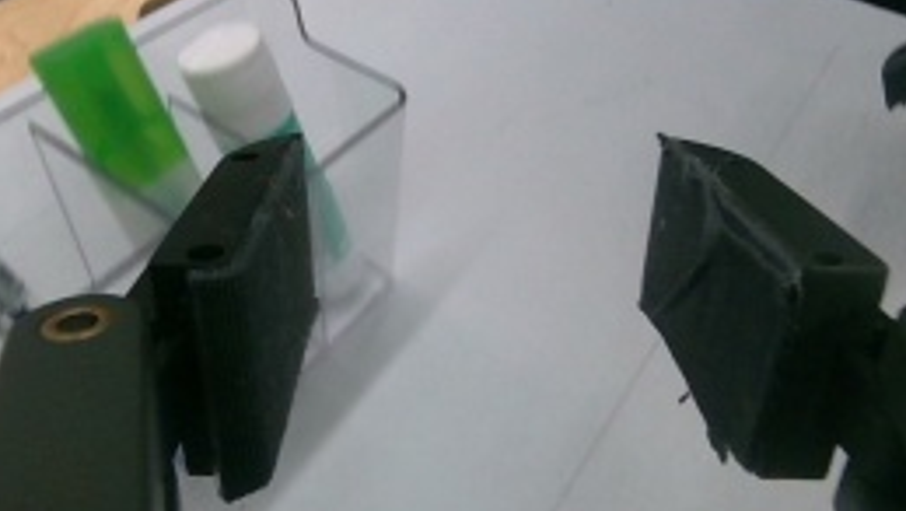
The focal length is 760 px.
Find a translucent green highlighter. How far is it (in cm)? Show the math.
Pixel: (124, 117)
Edges: (83, 144), (161, 105)
Apparent span = √((161 - 83)² + (144 - 105)²) = 87 px
Physical span ≈ 2.2 cm
Depth = focal length · physical span / apparent span = 760 · 2.2 / 87 = 19.2 cm
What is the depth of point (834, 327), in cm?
8.2
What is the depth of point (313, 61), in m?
0.236
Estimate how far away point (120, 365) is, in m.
0.071
